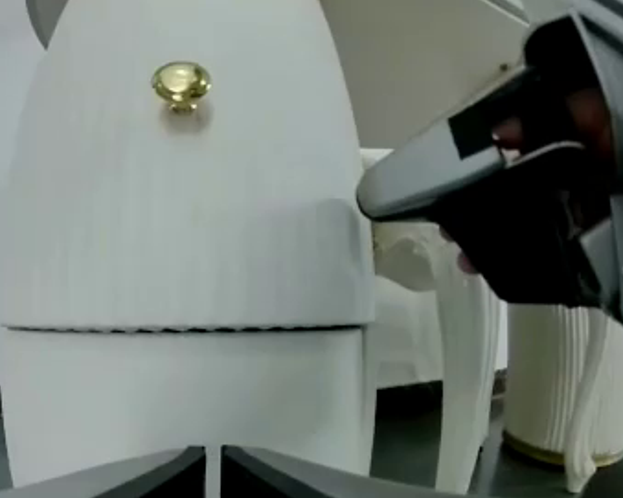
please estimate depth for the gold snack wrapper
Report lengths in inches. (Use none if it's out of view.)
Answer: none
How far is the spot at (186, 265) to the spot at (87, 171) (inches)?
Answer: ~2.9 inches.
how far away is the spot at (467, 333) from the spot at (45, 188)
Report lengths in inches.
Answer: ~11.5 inches.
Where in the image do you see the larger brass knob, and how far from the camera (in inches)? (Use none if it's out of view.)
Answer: (181, 83), 4.8 inches
